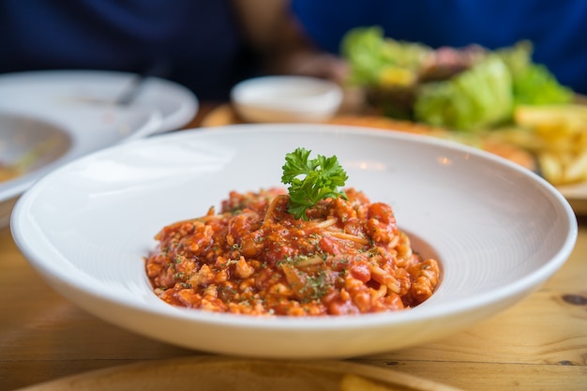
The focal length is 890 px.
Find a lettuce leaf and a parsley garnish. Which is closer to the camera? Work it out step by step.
Lettuce leaf: at (468, 97), depth ≈ 73.9 cm
Parsley garnish: at (311, 180), depth ≈ 40.6 cm
Depths: 40.6 < 73.9
Closer to the camera: parsley garnish
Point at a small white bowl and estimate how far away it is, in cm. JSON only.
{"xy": [286, 98], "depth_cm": 74.4}
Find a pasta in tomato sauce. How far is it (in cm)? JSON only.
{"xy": [292, 258], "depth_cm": 38.5}
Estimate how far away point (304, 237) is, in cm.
39.5
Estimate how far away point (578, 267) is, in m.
0.459
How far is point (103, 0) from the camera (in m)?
1.004
